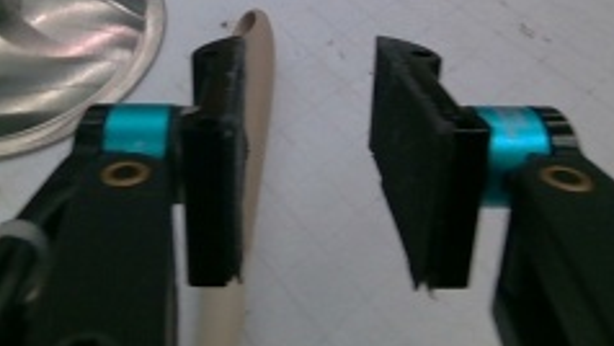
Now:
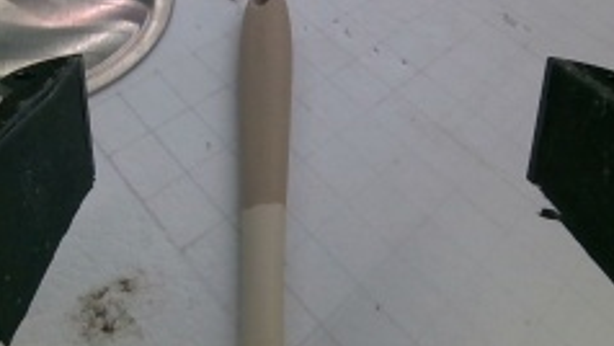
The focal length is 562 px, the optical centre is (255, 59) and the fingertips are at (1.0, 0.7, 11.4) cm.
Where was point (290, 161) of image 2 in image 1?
[261, 201]
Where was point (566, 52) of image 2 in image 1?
[590, 65]
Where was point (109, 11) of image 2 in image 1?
[109, 39]
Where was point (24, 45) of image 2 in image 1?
[15, 84]
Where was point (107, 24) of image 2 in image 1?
[106, 52]
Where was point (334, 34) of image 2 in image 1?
[327, 58]
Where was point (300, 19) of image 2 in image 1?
[292, 43]
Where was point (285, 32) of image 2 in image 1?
[267, 59]
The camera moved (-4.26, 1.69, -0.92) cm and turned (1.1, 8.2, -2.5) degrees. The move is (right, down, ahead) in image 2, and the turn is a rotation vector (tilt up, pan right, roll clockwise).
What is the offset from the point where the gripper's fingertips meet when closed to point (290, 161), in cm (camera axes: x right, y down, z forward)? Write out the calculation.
Same point in image 1: (261, 201)
Lens distortion: small
With the camera's turn undone = (261, 201) rotated by (-1.1, -8.2, 2.5) degrees = (173, 212)
Disparity in x = 173 - 290 = -117 px
Pixels from centre = 173 - 255 = -82 px
Depth = (focal length * move right - pixels from centre * move ahead) / disparity = (562 * (-4.26) - (-82) * (-0.92)) / (-117) = (-2394.12 - 75.44) / (-117) = -2469.56 / (-117) = 21.1 cm
Right of the camera = (x - centre x) * depth / focal length = (290 - 255) * 21.1 / 562 = 1.3 cm
Down from the camera = (y - centre y) * depth / focal length = (161 - 59) * 21.1 / 562 = 3.8 cm
Offset = (right, down, depth) - fingertips = (1.3, 3.8, 21.1) - (1.0, 0.7, 11.4) = (0.3, 3.1, 9.7) cm
Would the fingertips close on that exact spot? no
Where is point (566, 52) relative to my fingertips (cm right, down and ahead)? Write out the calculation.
Same point in image 1: (590, 65)
Lens distortion: small
With the camera's turn undone = (590, 65) rotated by (-1.1, -8.2, 2.5) degrees = (488, 87)
Disparity in x = 488 - 566 = -78 px
Pixels from centre = 488 - 255 = 233 px
Depth = (focal length * move right - pixels from centre * move ahead) / disparity = (562 * (-4.26) - 233 * (-0.92)) / (-78) = (-2394.12 - (-214.36)) / (-78) = -2179.76 / (-78) = 27.9 cm
Right of the camera = (x - centre x) * depth / focal length = (566 - 255) * 27.9 / 562 = 15.4 cm
Down from the camera = (y - centre y) * depth / focal length = (52 - 59) * 27.9 / 562 = -0.3 cm
Offset = (right, down, depth) - fingertips = (15.4, -0.3, 27.9) - (1.0, 0.7, 11.4) = (14.4, -1.0, 16.5) cm
Would the fingertips close on that exact spot? no
